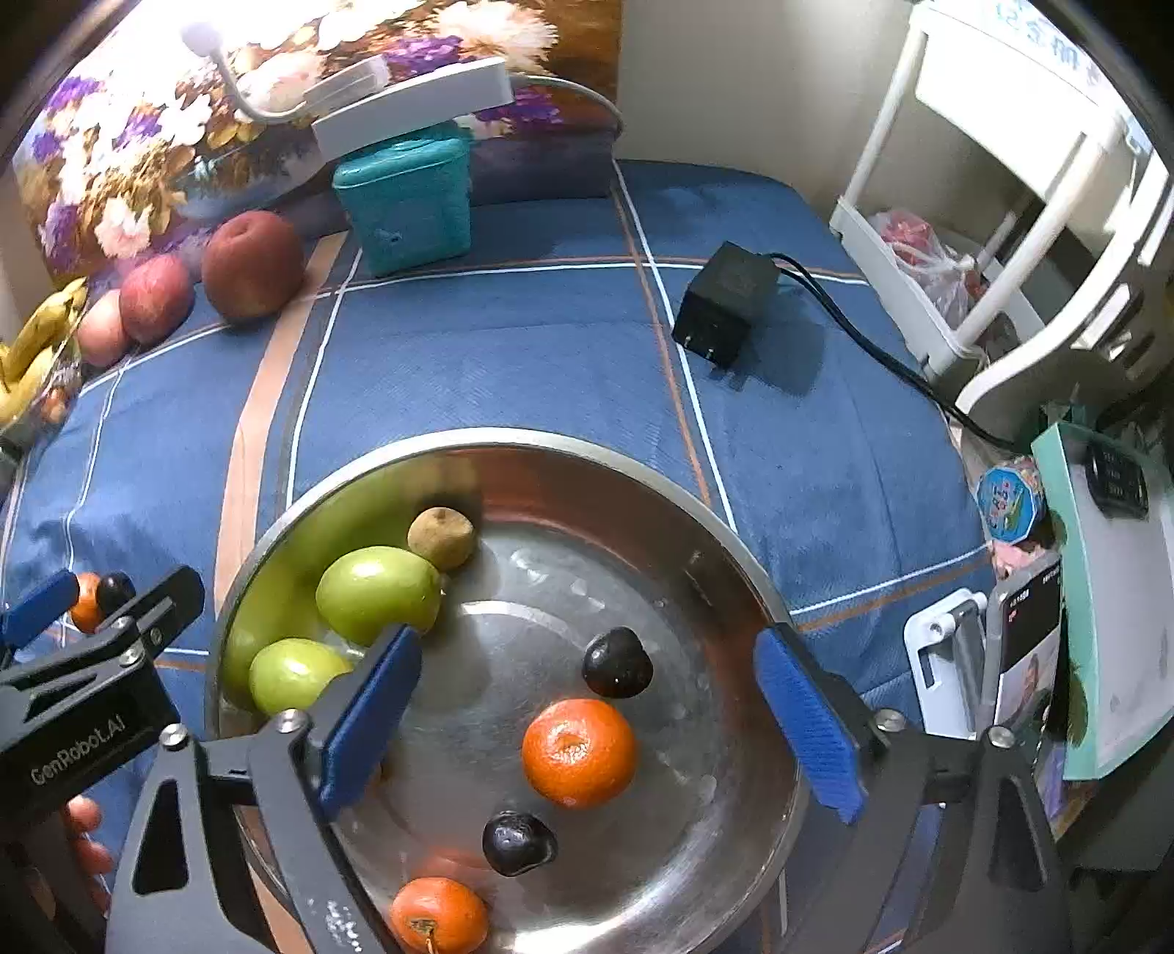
**What does the black plum at x=617, y=667 measure across, in mm?**
24 millimetres

**Distance from camera: which is greater, the black plum at x=617, y=667 or the steel bowl at x=593, y=544?**
The steel bowl

